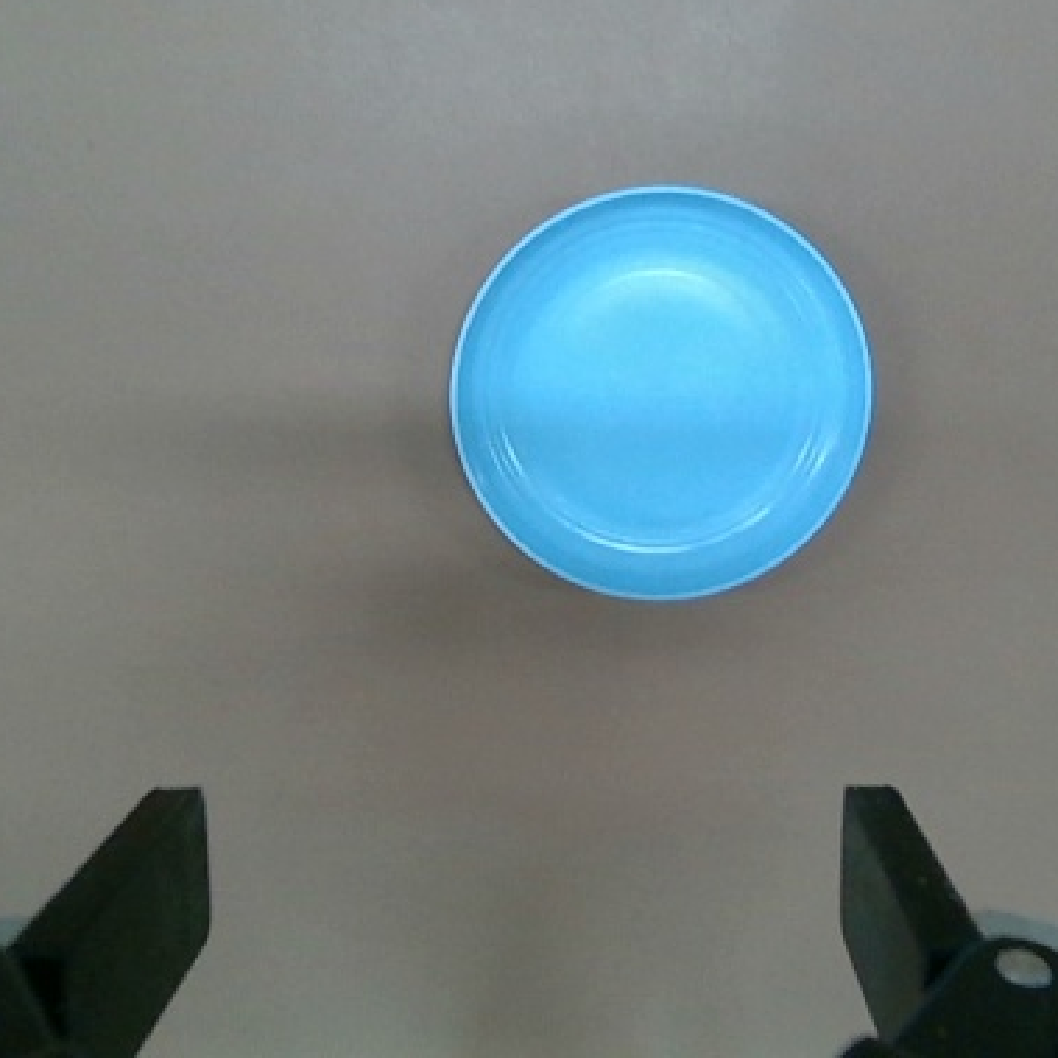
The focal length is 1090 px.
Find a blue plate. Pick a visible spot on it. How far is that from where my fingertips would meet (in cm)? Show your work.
Where the fingertips would meet: at (527, 809), depth ≈ 16.4 cm
Blue plate: at (662, 367), depth ≈ 52.3 cm
Forward = object depth - fingertip depth = 52.3 - 16.4 = 35.9 cm
Right of the fingertips ≈ 4.3 cm
Down from the fingertips ≈ -7.8 cm
Distance = √(forward² + right² + down²) = √(35.9² + 4.3² + (-7.8)²) = 37.0 cm
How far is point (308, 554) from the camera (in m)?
0.54
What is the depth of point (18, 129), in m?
0.50
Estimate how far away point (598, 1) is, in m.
0.50
